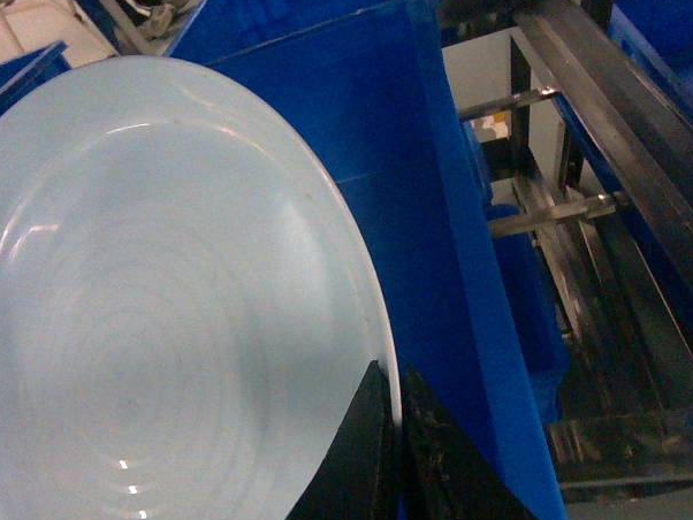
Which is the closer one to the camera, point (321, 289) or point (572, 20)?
point (321, 289)

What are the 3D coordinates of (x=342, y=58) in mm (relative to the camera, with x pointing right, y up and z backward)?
(-4, 176, -406)

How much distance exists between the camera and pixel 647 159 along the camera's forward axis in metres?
0.482

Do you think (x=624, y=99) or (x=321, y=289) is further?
(x=624, y=99)

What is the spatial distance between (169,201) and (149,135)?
2.0cm

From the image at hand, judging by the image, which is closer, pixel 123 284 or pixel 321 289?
pixel 321 289

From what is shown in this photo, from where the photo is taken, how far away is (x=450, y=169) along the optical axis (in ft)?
0.762

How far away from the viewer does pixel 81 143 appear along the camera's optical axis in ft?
0.467

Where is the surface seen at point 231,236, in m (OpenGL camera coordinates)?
(-0.031, 0.006, -0.125)

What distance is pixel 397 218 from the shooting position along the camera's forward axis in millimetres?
462

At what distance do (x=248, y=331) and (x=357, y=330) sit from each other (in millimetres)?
37

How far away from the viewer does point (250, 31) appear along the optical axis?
829 millimetres

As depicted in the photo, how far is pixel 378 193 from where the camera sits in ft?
1.603

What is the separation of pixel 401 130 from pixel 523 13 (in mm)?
478

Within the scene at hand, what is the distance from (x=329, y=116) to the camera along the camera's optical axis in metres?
0.453

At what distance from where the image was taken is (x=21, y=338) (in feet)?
0.497

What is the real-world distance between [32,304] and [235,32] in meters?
0.762

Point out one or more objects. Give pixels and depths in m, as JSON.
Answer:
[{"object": "tray", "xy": [166, 308], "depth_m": 0.134}]
